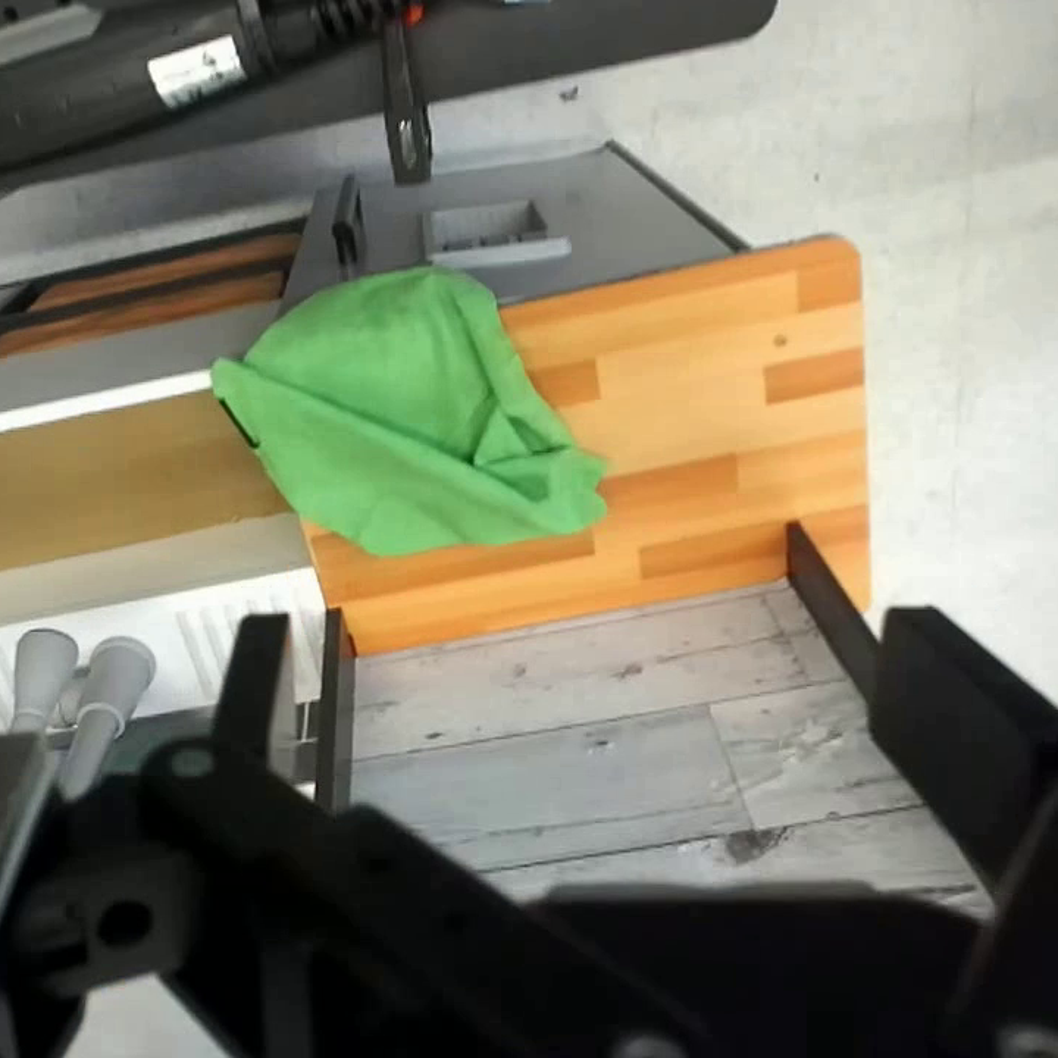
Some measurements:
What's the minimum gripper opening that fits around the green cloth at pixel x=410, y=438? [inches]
7 inches

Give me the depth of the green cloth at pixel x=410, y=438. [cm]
69 centimetres

